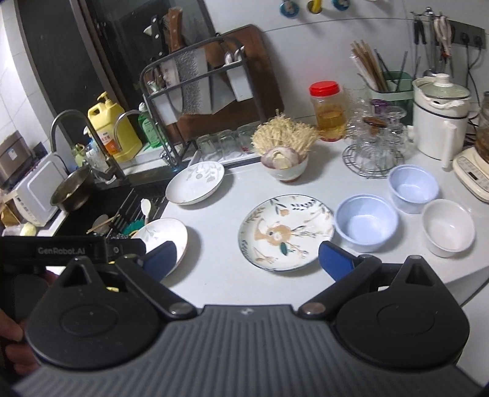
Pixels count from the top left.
Question: distance camera the flower-patterned plate at (x=286, y=232)
Answer: 431 mm, roughly.

Question: Find the true width of the flower-patterned plate at (x=286, y=232).
Answer: Somewhere near 185 mm.

